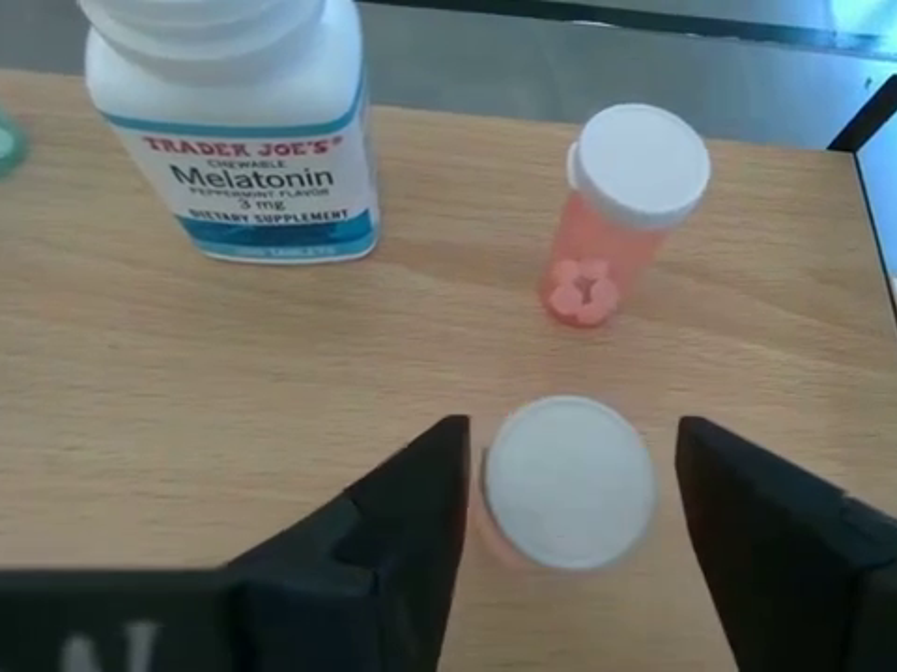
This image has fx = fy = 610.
the on-screen vertical direction for getting the white bottle at pixel column 225, row 77 to the white cap at pixel column 567, row 473 is down
To place the white bottle at pixel column 225, row 77 at the white cap at pixel column 567, row 473, the robot would have to move it horizontally to the right in the image.
The way the white cap at pixel column 567, row 473 must go, vertically in the frame, to land at the pink bottle at pixel column 636, row 152 is up.
To reach the white bottle at pixel column 225, row 77, the pink bottle at pixel column 636, row 152 would have to move horizontally in the image, toward the left.
